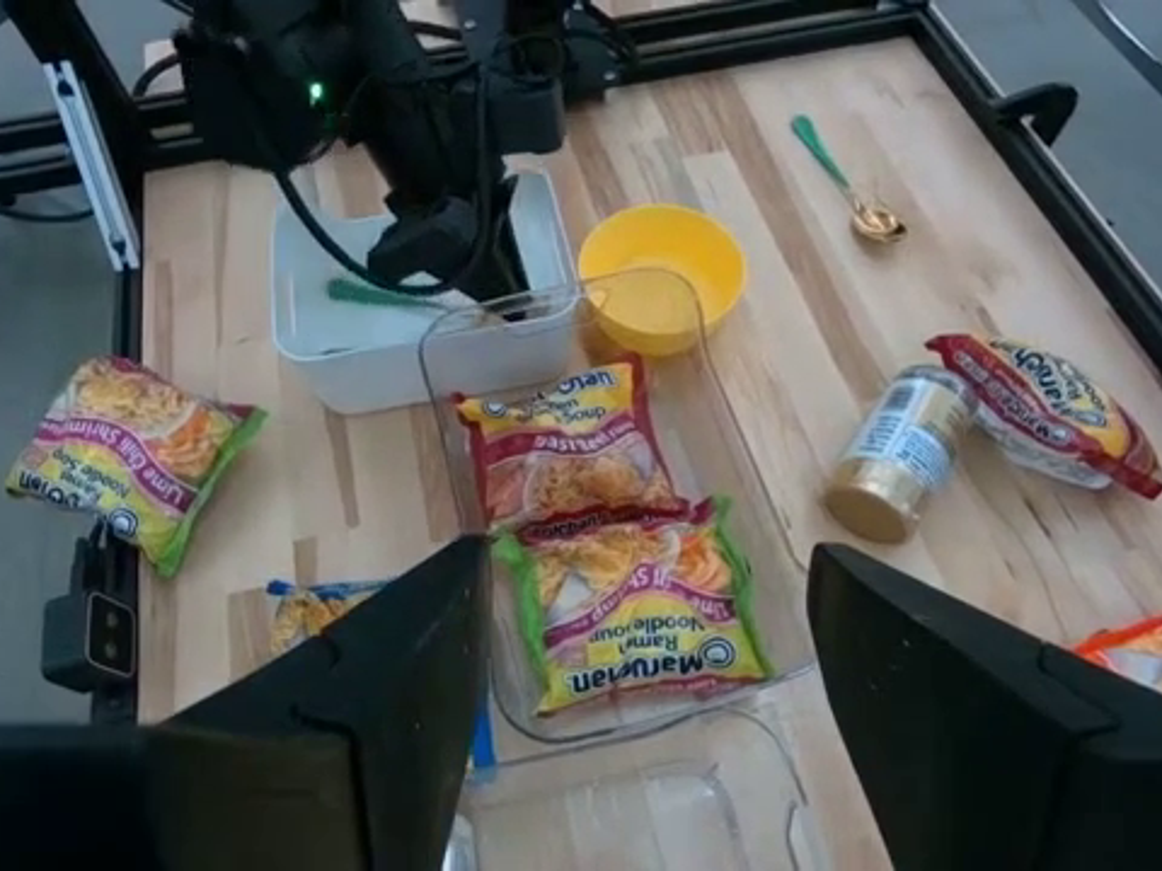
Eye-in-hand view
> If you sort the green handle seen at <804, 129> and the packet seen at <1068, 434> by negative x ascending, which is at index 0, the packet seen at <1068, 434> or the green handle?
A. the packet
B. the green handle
A. the packet
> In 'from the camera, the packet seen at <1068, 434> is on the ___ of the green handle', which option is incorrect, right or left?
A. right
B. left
B. left
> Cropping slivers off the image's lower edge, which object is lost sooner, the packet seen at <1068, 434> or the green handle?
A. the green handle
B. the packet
B. the packet
